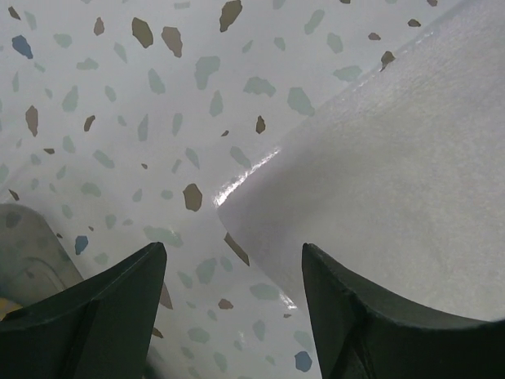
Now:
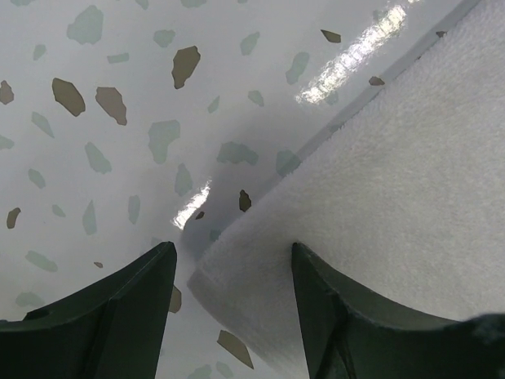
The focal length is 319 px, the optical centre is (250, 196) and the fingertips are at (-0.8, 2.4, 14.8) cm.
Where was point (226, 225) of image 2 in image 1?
[244, 143]
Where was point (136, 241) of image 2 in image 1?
[174, 150]
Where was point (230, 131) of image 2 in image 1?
[257, 68]
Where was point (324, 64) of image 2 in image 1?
[335, 21]
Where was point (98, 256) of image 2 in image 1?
[145, 159]
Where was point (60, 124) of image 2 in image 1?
[133, 53]
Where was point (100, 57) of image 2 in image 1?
[169, 4]
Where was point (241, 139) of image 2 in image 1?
[265, 75]
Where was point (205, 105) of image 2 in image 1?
[241, 46]
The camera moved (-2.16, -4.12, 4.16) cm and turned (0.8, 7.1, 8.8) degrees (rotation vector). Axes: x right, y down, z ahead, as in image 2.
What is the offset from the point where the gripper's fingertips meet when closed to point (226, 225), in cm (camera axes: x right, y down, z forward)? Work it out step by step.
Match in image 1: (244, 143)
Lens distortion: small
Without the rotation = (244, 143) rotated by (-0.8, -7.1, -8.8) degrees = (197, 152)
Disparity in y = 152 − 225 = -73 px
Pixels from centre = 152 − 196 = -44 px
Depth = (focal length × move down − pixels from centre × move ahead) / disparity = (319 × (-4.12) − (-44) × 4.16) / (-73) = (-1314.28 − (-183.04)) / (-73) = -1131.24 / (-73) = 15.5 cm
Right of the camera = (x − centre x) × depth / focal length = (226 − 250) × 15.5 / 319 = -1.2 cm
Down from the camera = (y − centre y) × depth / focal length = (225 − 196) × 15.5 / 319 = 1.4 cm
From the fingertips = (right, down, depth) − fingertips = (-1.2, 1.4, 15.5) − (-0.8, 2.4, 14.8) = (-0.4, -1.0, 0.7) cm
Would the fingertips close on that exact spot? maybe
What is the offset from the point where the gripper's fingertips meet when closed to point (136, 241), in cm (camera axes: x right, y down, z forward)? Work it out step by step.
Match in image 1: (174, 150)
Lens distortion: small
Without the rotation = (174, 150) rotated by (-0.8, -7.1, -8.8) degrees = (125, 169)
Disparity in y = 169 − 241 = -72 px
Pixels from centre = 169 − 196 = -27 px
Depth = (focal length × move down − pixels from centre × move ahead) / disparity = (319 × (-4.12) − (-27) × 4.16) / (-72) = (-1314.28 − (-112.32)) / (-72) = -1201.96 / (-72) = 16.7 cm
Right of the camera = (x − centre x) × depth / focal length = (136 − 250) × 16.7 / 319 = -6.0 cm
Down from the camera = (y − centre y) × depth / focal length = (241 − 196) × 16.7 / 319 = 2.4 cm
From the fingertips = (right, down, depth) − fingertips = (-6.0, 2.4, 16.7) − (-0.8, 2.4, 14.8) = (-5.2, 0.0, 1.9) cm
Would the fingertips close on that exact spot? no
